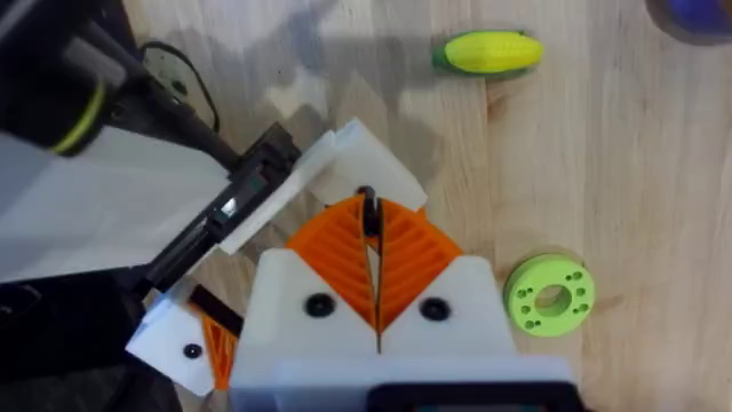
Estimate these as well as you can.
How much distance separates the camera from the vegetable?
33.5 centimetres
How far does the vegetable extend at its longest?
9.1 centimetres
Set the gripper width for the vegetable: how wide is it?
3.5 centimetres
